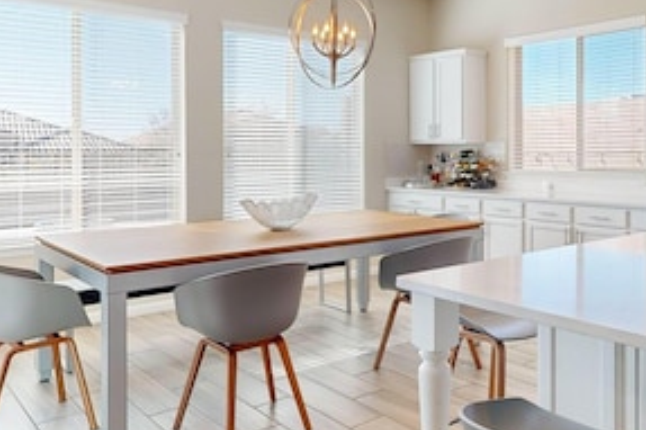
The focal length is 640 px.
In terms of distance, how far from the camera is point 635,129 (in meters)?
4.66

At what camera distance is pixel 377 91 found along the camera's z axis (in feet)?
20.5

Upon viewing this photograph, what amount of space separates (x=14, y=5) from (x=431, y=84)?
3.45 m

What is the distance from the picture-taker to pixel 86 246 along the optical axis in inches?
130

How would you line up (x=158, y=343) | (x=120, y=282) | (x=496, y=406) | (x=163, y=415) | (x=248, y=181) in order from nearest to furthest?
(x=496, y=406) → (x=120, y=282) → (x=163, y=415) → (x=158, y=343) → (x=248, y=181)

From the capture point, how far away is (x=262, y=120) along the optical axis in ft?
18.8

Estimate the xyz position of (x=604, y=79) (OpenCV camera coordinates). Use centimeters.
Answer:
(233, -112, 487)

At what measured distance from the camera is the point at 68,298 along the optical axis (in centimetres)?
302

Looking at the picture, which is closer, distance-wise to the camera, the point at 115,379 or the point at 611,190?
the point at 115,379

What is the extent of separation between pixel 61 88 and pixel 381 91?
2.80 meters

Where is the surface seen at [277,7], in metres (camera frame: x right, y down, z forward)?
(-0.36, -1.83, 5.62)

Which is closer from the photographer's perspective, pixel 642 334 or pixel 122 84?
pixel 642 334

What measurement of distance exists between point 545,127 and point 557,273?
4043mm

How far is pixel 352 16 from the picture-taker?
19.5 feet

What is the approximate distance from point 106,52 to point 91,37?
0.15m

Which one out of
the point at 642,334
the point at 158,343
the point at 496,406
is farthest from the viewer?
the point at 158,343

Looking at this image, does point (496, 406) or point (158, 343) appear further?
point (158, 343)

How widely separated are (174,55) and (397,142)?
233cm

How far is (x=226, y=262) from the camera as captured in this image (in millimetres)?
3004

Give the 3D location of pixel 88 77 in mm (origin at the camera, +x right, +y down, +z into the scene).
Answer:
(-1626, -1018, 4936)

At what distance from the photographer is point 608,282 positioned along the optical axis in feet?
5.32

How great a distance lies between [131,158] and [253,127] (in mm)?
1019

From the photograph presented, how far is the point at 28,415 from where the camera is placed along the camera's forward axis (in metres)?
3.39
